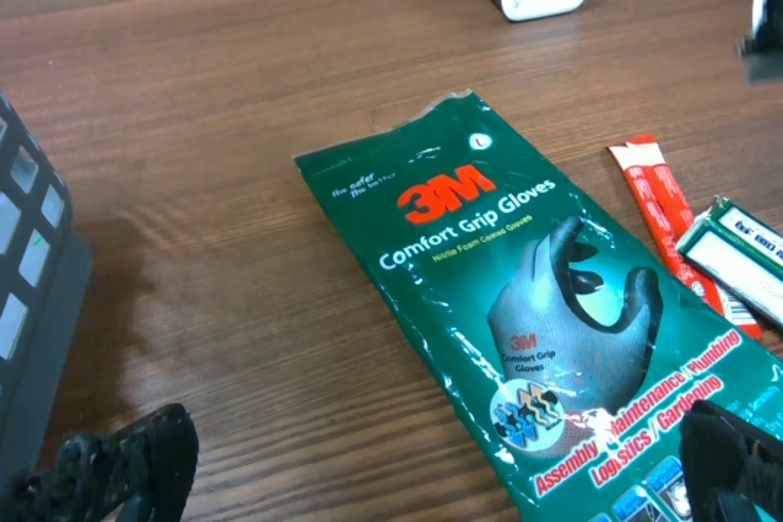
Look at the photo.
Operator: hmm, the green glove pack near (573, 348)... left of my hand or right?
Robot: right
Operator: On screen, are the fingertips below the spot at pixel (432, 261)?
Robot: yes
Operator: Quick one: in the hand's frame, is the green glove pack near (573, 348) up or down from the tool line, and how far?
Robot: 0.059 m down
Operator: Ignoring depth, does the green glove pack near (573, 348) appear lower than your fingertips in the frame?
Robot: no
